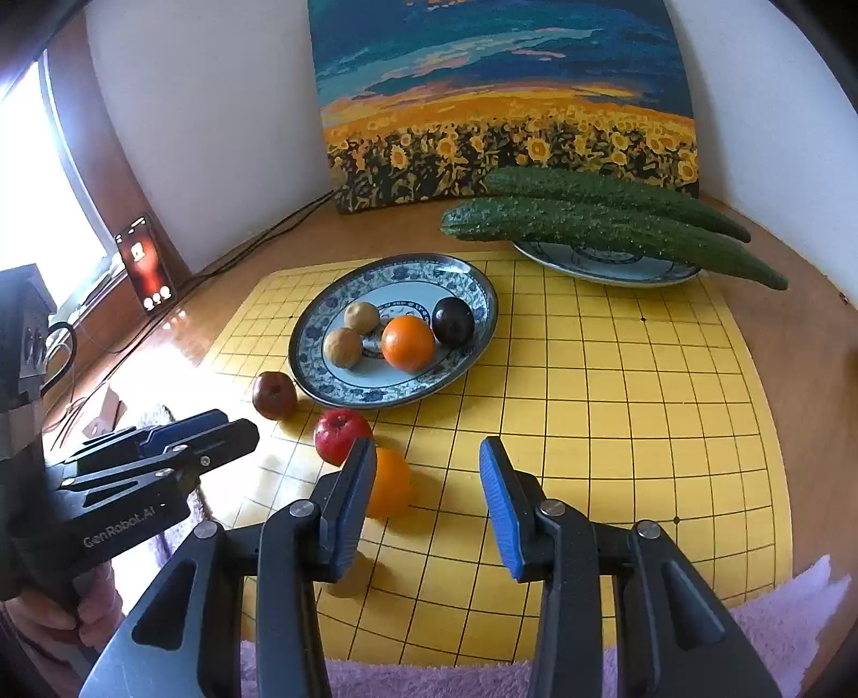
What is the depth value of the apple at x=338, y=427?
(A) 24.6 cm
(B) 15.4 cm
B

Which has more distance from the camera: the yellow board or the phone?
(A) the yellow board
(B) the phone
B

How wide must the gripper open to fit around the orange at x=406, y=337?
(A) 0.8 cm
(B) 1.6 cm
(C) 0.4 cm
(D) 3.1 cm
D

